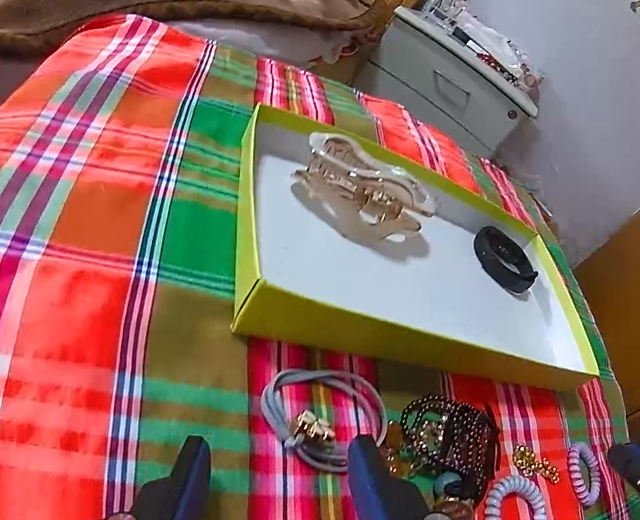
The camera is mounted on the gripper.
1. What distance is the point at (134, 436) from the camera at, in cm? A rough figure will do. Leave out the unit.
12
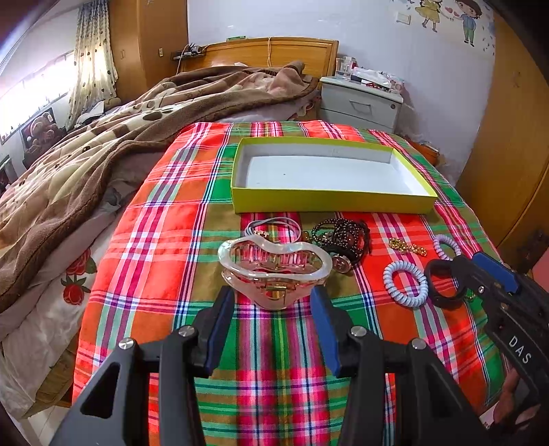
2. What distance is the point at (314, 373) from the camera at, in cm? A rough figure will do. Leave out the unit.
13
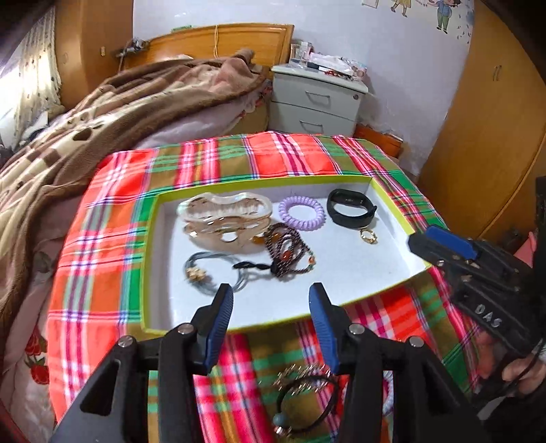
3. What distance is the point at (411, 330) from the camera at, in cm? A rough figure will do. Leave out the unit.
16
